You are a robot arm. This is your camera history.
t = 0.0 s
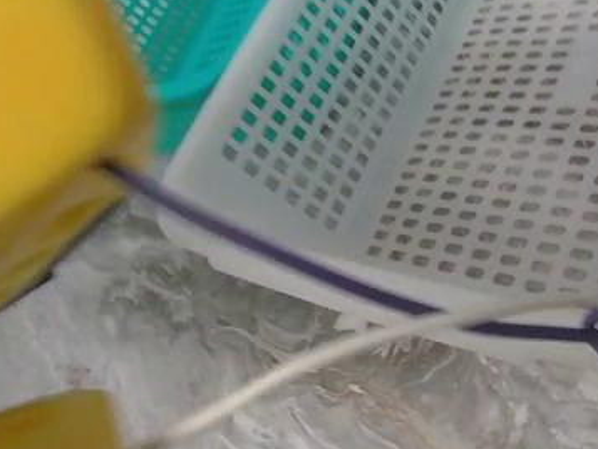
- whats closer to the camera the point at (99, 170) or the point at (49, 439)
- the point at (99, 170)
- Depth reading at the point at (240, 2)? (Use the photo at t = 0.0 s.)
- roughly 0.596 m
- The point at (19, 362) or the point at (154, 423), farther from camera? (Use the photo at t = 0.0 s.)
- the point at (19, 362)
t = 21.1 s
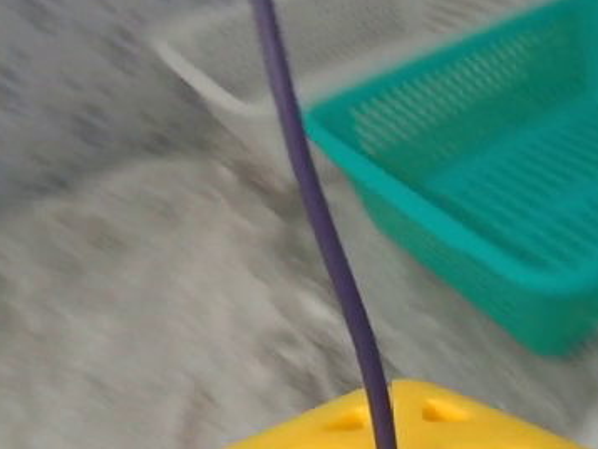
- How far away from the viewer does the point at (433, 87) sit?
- roughly 0.523 m
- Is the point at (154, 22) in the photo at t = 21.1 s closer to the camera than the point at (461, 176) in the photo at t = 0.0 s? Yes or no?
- no
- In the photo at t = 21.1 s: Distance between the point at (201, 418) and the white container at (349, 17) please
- roughly 0.510 m
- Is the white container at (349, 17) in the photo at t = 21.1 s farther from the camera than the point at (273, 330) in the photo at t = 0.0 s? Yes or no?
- yes
